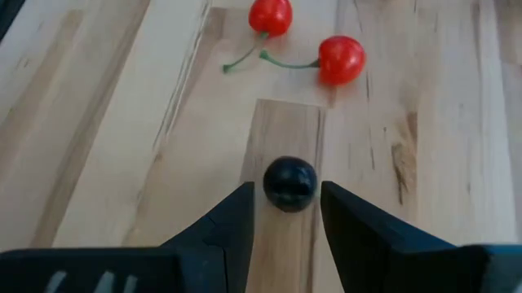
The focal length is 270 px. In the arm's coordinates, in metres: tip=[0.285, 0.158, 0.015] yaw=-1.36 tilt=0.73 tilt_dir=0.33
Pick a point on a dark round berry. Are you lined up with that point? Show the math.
Dark round berry: at (289, 183)
Going straight down, the gripper lands at: (291, 195)
Error right in the image ≈ -0.001 m
Error up in the image ≈ 0.005 m
Image right, in the arm's axes = (cos(yaw), sin(yaw)) = (cos(-1.36), sin(-1.36)) = (0.209, -0.978)
Image up, in the arm's axes = (-sin(yaw), cos(yaw)) = (0.978, 0.209)
Move = error right × image right + error up × image up = -0.001 × (0.209, -0.978) + 0.005 × (0.978, 0.209) = (0.005, 0.002) m
Goal = tip + move = (0.285, 0.158) + (0.005, 0.002) = (0.290, 0.160) m
Distance to move = √(0.005² + 0.002²) = 0.005 m
Lined up (within 0.02 m)? 0.005 < 0.02, so yes
